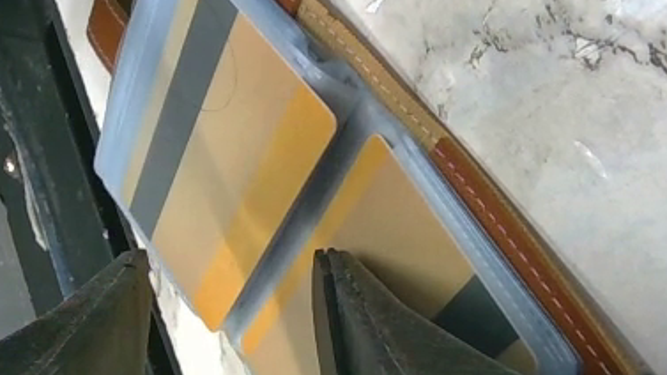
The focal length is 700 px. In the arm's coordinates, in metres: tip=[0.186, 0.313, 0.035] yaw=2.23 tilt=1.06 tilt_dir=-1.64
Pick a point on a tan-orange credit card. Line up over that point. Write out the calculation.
Tan-orange credit card: at (232, 161)
Where the gripper would land: (296, 248)
Error right in the picture ≈ -0.017 m
Error up in the picture ≈ 0.017 m
Picture right, in the arm's axes = (cos(yaw), sin(yaw)) = (cos(2.23), sin(2.23)) = (-0.612, 0.790)
Picture up, in the arm's axes = (-sin(yaw), cos(yaw)) = (-0.790, -0.612)
Move = error right × picture right + error up × picture up = -0.017 × (-0.612, 0.790) + 0.017 × (-0.790, -0.612) = (-0.003, -0.024) m
New position = tip + move = (0.186, 0.313) + (-0.003, -0.024) = (0.183, 0.289) m
Distance to move = √((-0.003)² + (-0.024)²) = 0.024 m
Lined up already (within 0.02 m)? 0.024 ≥ 0.02, so no
